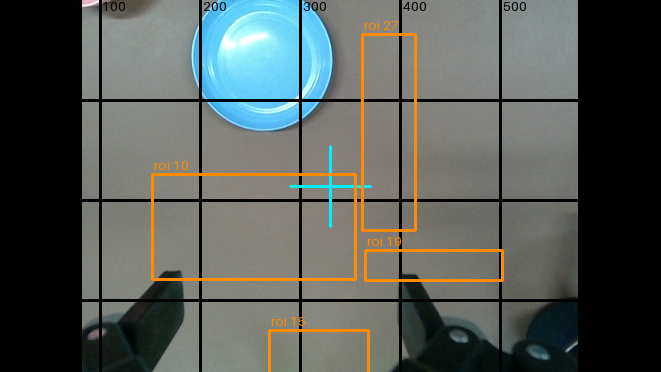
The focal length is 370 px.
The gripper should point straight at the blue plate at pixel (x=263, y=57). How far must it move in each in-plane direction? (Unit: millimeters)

65 mm to the left, 149 mm up

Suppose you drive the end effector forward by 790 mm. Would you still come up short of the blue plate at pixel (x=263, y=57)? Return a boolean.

false

